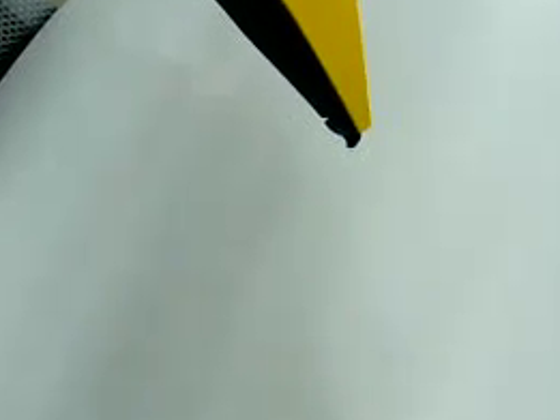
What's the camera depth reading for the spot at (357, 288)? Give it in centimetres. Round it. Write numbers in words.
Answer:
fifteen centimetres
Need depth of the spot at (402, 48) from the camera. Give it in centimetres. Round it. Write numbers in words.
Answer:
eighteen centimetres
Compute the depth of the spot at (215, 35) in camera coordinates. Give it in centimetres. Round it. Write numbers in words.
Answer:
eighteen centimetres
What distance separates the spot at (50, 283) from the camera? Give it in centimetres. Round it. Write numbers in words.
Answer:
fifteen centimetres
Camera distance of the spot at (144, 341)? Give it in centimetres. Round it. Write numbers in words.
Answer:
fifteen centimetres
